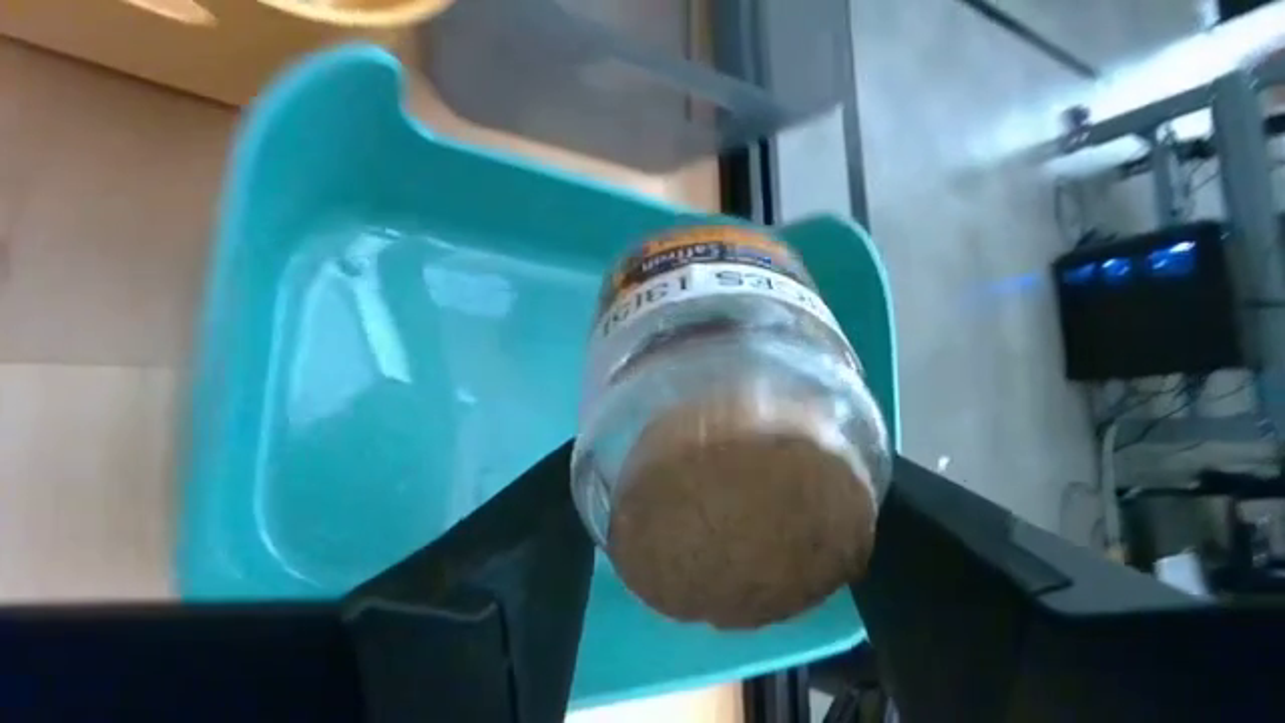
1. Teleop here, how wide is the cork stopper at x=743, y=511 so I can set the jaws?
Something like 2.9 centimetres.
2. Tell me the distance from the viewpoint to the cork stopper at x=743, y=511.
About 7.1 centimetres from the camera.
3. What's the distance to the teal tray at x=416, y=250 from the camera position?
22.6 centimetres or so.
